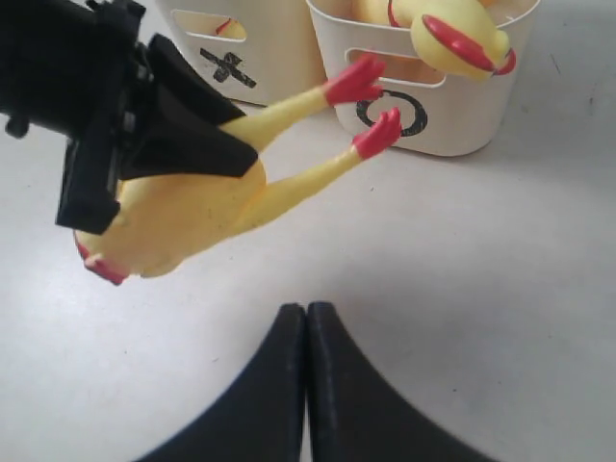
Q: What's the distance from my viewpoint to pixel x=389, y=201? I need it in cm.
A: It's 42.5cm away.
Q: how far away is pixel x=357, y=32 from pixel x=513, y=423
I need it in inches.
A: My estimate is 11.3in.
